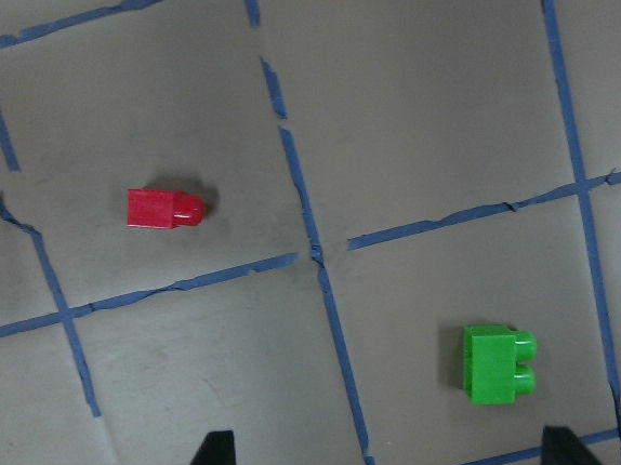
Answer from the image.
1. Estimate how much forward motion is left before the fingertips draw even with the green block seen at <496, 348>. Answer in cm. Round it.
27 cm
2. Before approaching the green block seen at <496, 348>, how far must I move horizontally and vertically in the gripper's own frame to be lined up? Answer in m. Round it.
right by 0.11 m / down by 0.05 m
